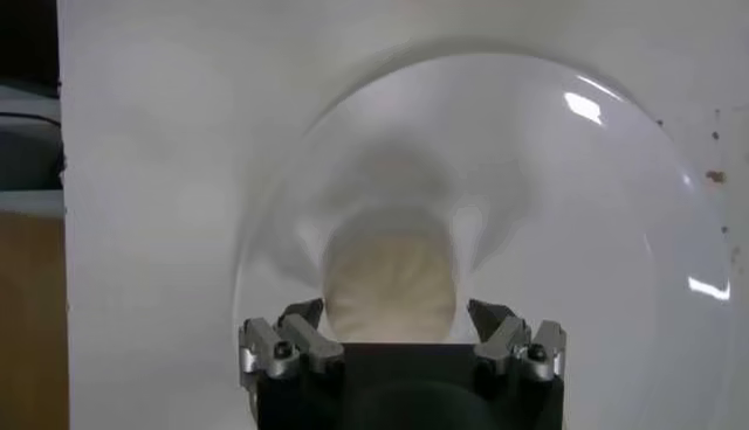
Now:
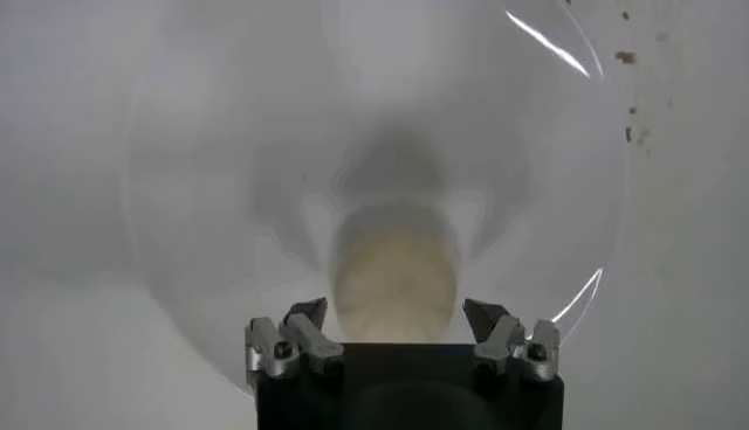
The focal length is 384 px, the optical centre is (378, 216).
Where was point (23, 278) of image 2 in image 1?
[122, 411]
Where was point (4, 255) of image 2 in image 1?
[103, 387]
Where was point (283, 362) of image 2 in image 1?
on the gripper
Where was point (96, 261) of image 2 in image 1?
[195, 392]
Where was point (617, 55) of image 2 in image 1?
[707, 174]
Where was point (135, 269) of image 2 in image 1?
[234, 400]
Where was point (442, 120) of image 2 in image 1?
[542, 246]
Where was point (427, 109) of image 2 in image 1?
[527, 234]
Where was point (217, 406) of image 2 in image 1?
out of view
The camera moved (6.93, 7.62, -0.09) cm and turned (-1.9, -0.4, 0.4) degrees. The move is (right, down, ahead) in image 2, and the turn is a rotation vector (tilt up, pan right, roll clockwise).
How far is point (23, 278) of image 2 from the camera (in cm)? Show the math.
Match in image 1: (122, 411)
Lens distortion: small
Corrected for the turn = (122, 411) rotated by (1.9, 0.4, -0.4) degrees = (131, 396)
Parallax in y = 396 − 278 = 118 px
Pixels from centre = 396 − 216 = 180 px
Depth = (focal length × move down − pixels from centre × move ahead) ÷ parallax = (384 × 7.62 − 180 × (-0.09)) ÷ 118 = (2926.08 − (-16.2)) ÷ 118 = 2942.28 ÷ 118 = 24.9 cm
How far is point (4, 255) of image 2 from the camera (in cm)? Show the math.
Match in image 1: (103, 387)
Lens distortion: small
Corrected for the turn = (103, 387) rotated by (1.9, 0.4, -0.4) degrees = (112, 373)
Parallax in y = 373 − 255 = 118 px
Pixels from centre = 373 − 216 = 157 px
Depth = (focal length × move down − pixels from centre × move ahead) ÷ parallax = (384 × 7.62 − 157 × (-0.09)) ÷ 118 = (2926.08 − (-14.13)) ÷ 118 = 2940.21 ÷ 118 = 24.9 cm
